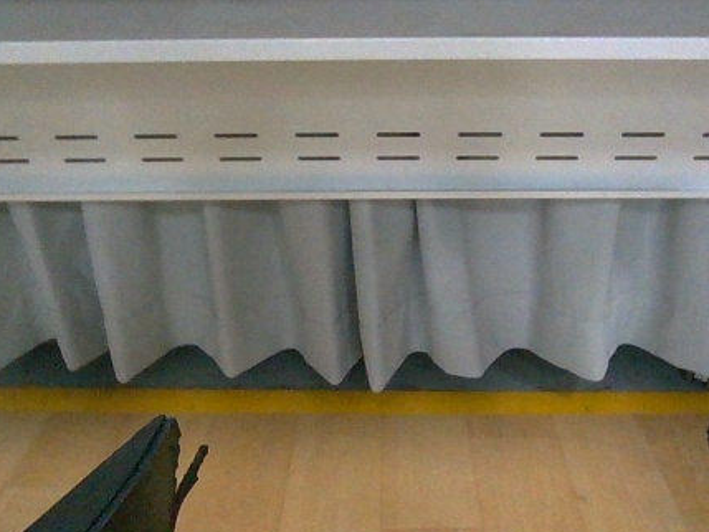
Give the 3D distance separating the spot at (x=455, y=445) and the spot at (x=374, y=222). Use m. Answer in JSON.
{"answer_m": 0.324}
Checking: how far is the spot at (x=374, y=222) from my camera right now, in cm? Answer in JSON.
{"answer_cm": 82.3}
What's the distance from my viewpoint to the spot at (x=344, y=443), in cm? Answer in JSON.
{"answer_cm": 89.5}
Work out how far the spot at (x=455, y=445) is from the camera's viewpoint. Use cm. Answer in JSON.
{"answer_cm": 88.6}
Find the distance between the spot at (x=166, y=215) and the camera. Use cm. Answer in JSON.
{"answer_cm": 88.7}
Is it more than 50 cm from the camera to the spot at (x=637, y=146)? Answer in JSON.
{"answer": true}
